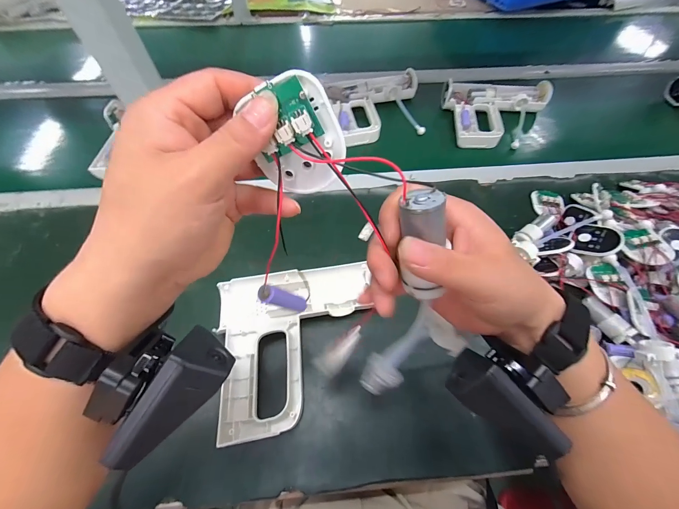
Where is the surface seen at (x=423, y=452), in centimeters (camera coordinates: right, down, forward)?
(9.1, 21.4, 32.1)

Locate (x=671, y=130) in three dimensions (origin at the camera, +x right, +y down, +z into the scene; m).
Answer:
(0.749, -0.280, 0.671)

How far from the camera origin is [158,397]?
0.453 ft

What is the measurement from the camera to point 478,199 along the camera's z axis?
50.9 centimetres

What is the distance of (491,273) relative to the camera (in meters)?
0.15

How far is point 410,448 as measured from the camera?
1.066 feet

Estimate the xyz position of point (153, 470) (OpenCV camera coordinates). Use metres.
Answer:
(-0.204, 0.237, 0.326)

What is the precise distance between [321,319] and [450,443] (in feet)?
0.64

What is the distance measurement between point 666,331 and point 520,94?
503mm

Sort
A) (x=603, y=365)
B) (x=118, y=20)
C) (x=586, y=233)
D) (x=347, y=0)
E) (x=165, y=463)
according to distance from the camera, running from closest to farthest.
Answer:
1. (x=603, y=365)
2. (x=118, y=20)
3. (x=165, y=463)
4. (x=586, y=233)
5. (x=347, y=0)

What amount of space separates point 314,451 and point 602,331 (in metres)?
0.38

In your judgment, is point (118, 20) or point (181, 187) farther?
point (118, 20)

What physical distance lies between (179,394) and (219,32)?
107.6 centimetres

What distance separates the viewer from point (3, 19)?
0.89 m

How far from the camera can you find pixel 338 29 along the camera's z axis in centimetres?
86.9

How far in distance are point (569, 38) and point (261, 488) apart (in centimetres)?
141.5

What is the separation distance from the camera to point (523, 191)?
51.6cm

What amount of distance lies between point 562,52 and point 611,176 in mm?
745

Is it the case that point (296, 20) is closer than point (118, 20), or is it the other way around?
point (118, 20)

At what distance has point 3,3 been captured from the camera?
876mm

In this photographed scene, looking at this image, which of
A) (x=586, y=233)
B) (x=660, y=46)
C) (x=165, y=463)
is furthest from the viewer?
(x=660, y=46)

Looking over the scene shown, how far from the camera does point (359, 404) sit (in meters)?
0.34

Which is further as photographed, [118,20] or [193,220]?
[118,20]
